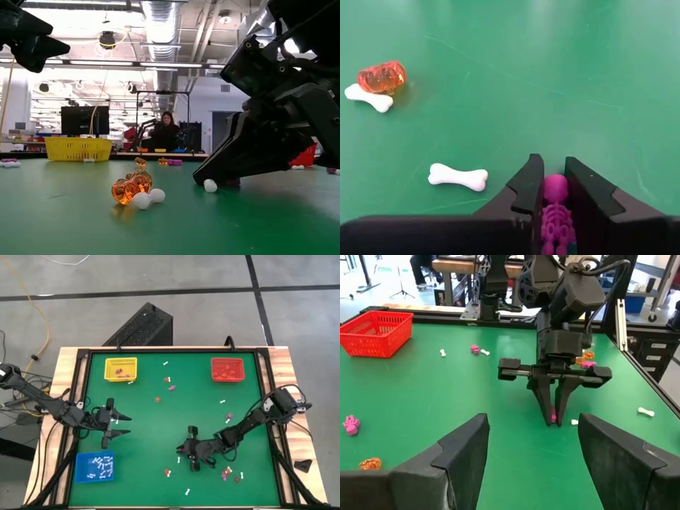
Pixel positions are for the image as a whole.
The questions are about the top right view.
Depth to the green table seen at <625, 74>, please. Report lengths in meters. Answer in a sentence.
Measured from the camera, the green table seen at <625, 74> is 0.138 meters away.
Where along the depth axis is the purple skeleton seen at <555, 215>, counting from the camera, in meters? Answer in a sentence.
Along the camera's viewing axis, the purple skeleton seen at <555, 215> is 0.087 meters out.
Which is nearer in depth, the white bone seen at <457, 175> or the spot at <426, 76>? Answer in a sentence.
Comparing the white bone seen at <457, 175> with the spot at <426, 76>, the nearer to the camera is the white bone seen at <457, 175>.
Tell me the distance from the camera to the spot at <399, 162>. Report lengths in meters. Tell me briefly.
The spot at <399, 162> sits 0.104 meters from the camera.
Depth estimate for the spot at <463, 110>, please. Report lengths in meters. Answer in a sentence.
Measured from the camera, the spot at <463, 110> is 0.121 meters away.
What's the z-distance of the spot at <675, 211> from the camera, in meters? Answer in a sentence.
The distance from the camera to the spot at <675, 211> is 0.090 meters.
